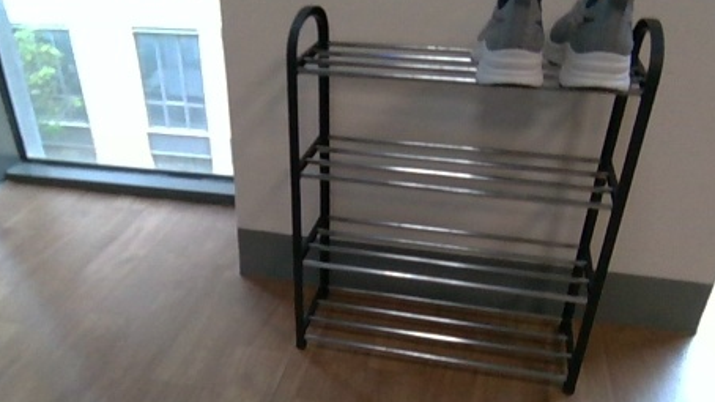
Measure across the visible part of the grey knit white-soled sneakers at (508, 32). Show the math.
Actual size ≈ 8.0 cm
Endpoints: (481, 32), (544, 34)
Size in pixels = √((544 − 481)² + (34 − 32)²) = 63 px
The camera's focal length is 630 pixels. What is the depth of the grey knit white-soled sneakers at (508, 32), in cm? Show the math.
Distance from the camera = focal length × actual size ÷ size in pixels = 630 × 8.0 ÷ 63 = 80.0 cm
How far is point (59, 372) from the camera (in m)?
1.08
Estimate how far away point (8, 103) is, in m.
1.81
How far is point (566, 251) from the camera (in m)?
1.23
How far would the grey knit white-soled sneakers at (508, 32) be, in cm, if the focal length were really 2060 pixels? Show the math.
Distance from the camera = focal length × actual size ÷ size in pixels = 2060 × 8.0 ÷ 63 = 261.6 cm
